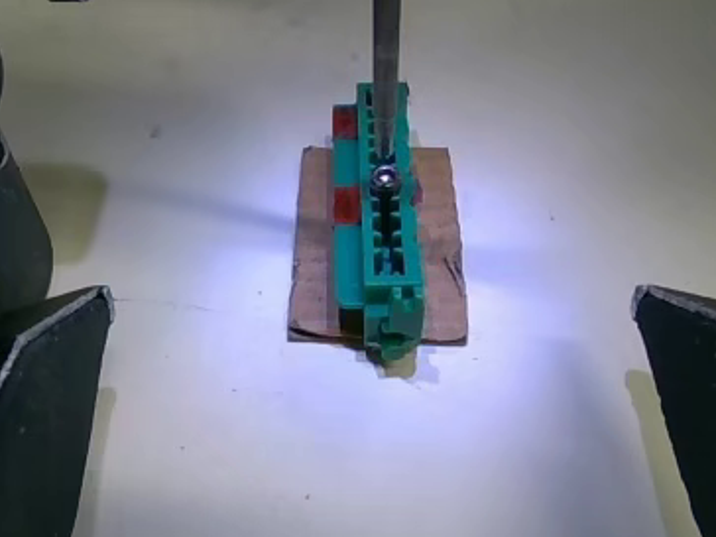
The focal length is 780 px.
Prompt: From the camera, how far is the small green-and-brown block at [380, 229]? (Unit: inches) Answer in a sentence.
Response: From the viewpoint of this photo, the small green-and-brown block at [380, 229] is 4.5 inches away.

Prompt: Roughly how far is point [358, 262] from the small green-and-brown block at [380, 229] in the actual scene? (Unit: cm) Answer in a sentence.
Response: Point [358, 262] and the small green-and-brown block at [380, 229] are 0.6 centimeters apart.

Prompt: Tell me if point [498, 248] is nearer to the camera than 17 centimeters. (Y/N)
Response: Y

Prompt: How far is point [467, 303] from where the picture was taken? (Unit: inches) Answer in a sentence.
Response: From where the picture was taken, point [467, 303] is about 4.6 inches away.

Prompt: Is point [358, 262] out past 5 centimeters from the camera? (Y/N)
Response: Y

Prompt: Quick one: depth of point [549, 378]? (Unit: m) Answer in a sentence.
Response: The camera is separated from point [549, 378] by 0.109 meters.

